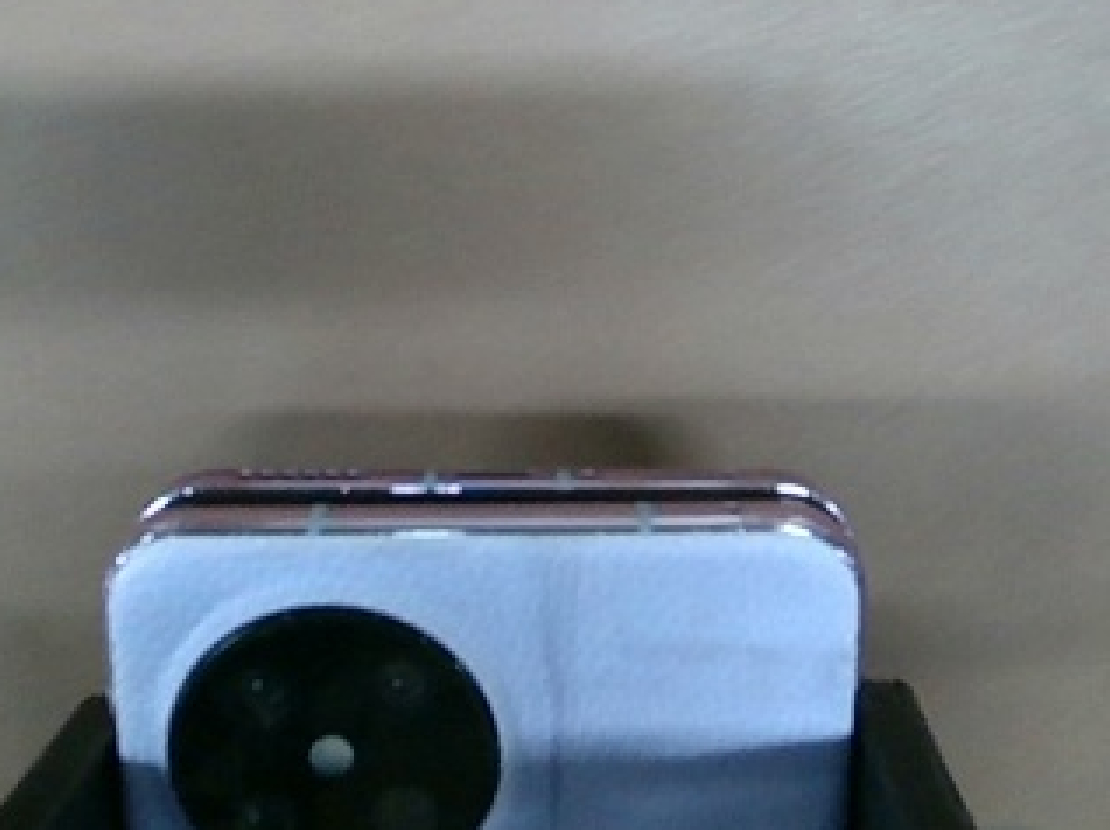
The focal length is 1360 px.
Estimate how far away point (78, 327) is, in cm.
18.5
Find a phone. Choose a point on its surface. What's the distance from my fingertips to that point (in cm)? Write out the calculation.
Where the fingertips would meet: at (496, 730), depth ≈ 16.4 cm
Phone: at (488, 747), depth ≈ 13.3 cm
Forward = object depth - fingertip depth = 13.3 - 16.4 = -3.1 cm
Right of the fingertips ≈ 0.1 cm
Down from the fingertips ≈ -0.9 cm
Total distance = √(forward² + right² + down²) = √((-3.1)² + 0.1² + (-0.9)²) = 3.2 cm
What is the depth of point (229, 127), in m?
0.183
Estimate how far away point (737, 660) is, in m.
0.134
